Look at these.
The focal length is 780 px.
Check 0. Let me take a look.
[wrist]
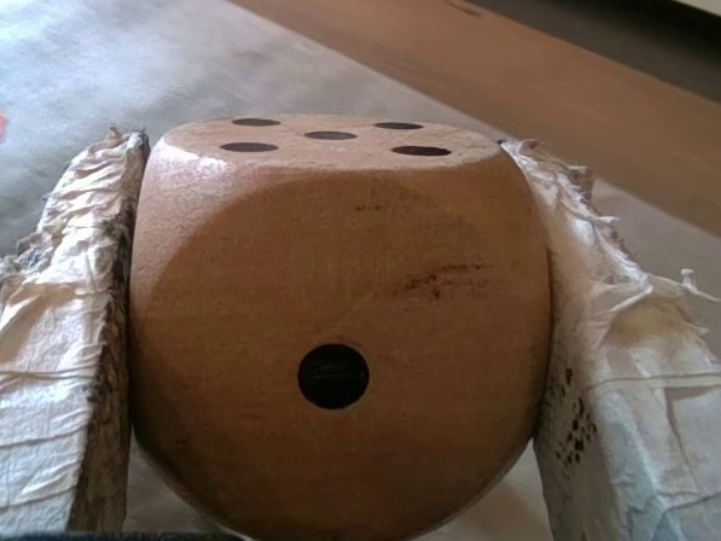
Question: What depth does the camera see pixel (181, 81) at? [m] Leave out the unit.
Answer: 1.28

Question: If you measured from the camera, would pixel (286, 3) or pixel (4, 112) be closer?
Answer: pixel (4, 112)

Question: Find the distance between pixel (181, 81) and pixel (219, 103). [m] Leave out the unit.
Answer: 0.12

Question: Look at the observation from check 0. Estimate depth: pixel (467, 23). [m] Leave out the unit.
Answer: 1.48

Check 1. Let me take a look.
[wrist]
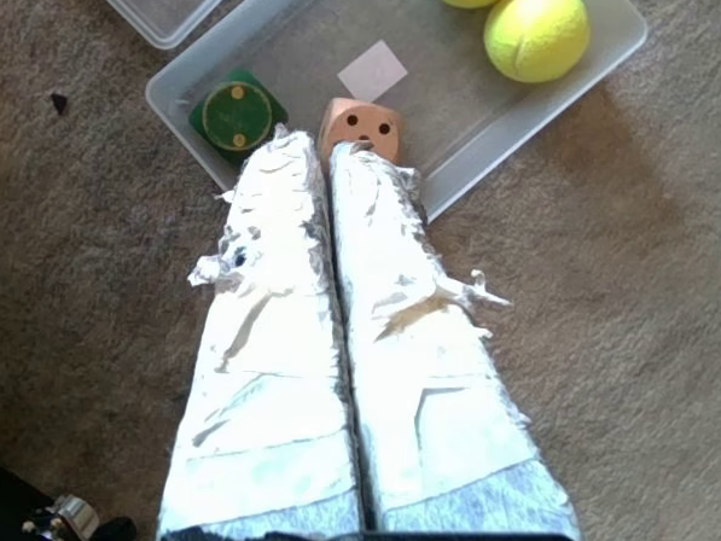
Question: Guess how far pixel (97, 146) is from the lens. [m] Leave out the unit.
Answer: 0.55

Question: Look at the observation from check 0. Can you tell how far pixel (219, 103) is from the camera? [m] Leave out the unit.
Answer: 1.21

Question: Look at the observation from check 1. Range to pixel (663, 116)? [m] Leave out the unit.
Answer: 0.60

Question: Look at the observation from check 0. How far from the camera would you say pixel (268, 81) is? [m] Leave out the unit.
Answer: 1.30

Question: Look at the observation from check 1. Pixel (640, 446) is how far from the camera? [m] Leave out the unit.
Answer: 0.63

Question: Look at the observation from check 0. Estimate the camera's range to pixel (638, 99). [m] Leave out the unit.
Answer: 1.35

